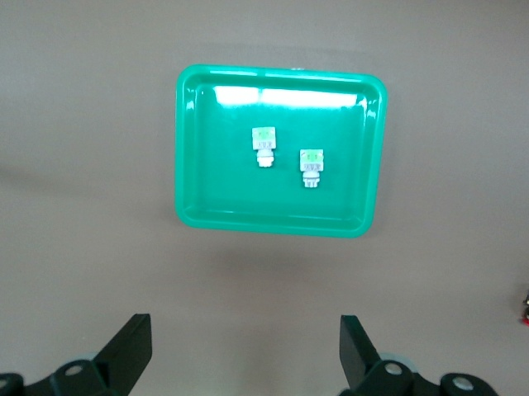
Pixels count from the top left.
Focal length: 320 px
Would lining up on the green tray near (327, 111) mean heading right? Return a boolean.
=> True
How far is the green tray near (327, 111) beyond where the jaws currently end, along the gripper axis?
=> Approx. 15.0 in.
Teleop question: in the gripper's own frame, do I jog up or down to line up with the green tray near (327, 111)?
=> Up.
